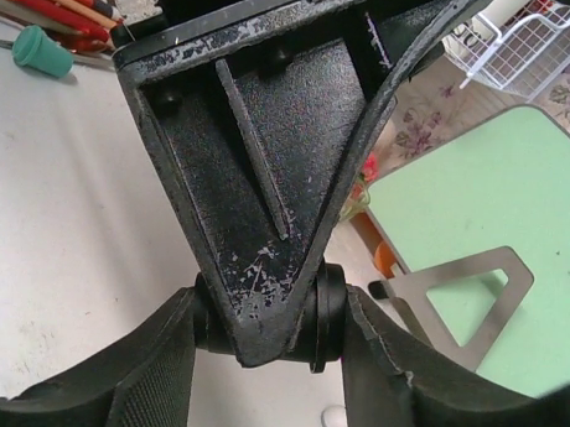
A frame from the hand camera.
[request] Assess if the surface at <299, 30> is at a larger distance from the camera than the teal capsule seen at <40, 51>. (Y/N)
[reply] N.
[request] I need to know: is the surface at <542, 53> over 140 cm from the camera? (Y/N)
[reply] N.
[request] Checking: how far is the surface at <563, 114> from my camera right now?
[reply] 64.3 cm.
